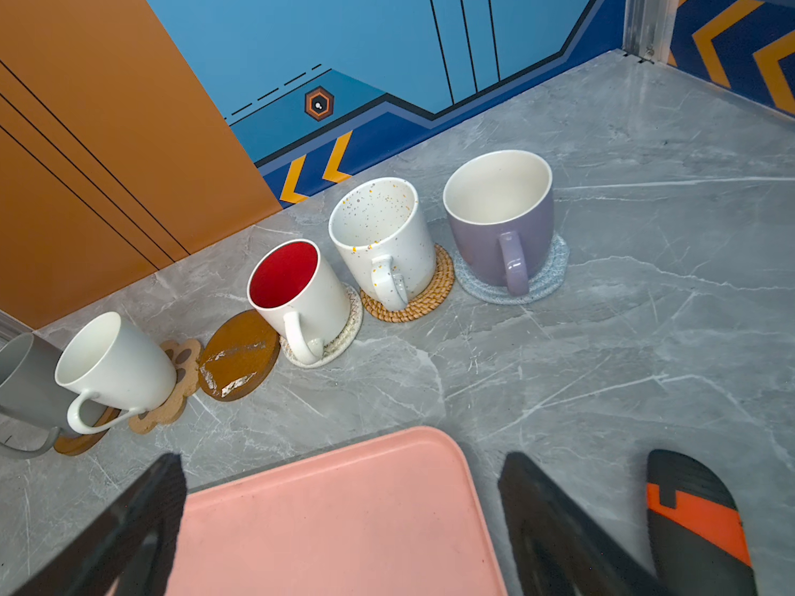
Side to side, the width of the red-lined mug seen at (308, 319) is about 3 in.
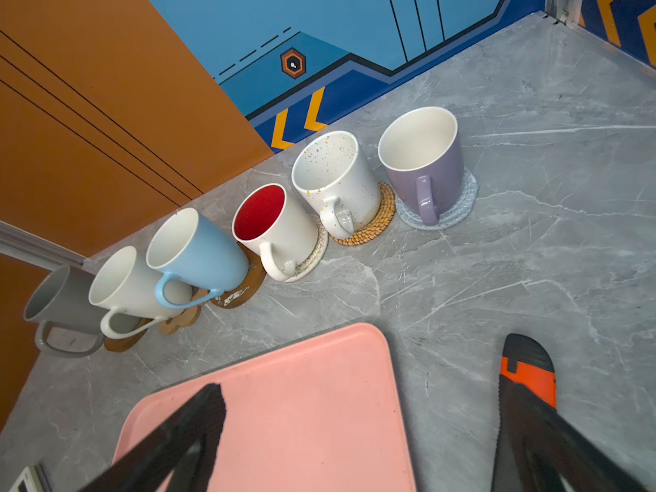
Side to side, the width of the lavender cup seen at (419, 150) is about 3 in.
